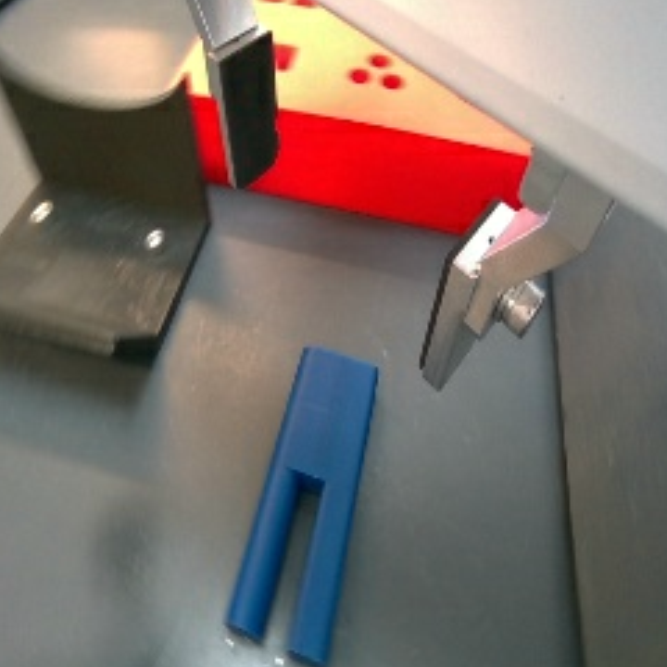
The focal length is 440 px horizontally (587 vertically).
Which one is closer up, the spot at pixel (209, 212) or the blue peg @ (329, 432)?
blue peg @ (329, 432)
Which one is closer up, the spot at pixel (632, 487) or the spot at pixel (562, 459)?
spot at pixel (632, 487)
Which one is closer up, the spot at pixel (496, 646) or the spot at pixel (218, 454)?
spot at pixel (496, 646)
Which one is closer up, the spot at pixel (187, 490) or the spot at pixel (332, 73)?
spot at pixel (187, 490)
How far is the spot at pixel (187, 490) from the blue peg @ (329, 432)? Give it in cm. Number only.
6.7
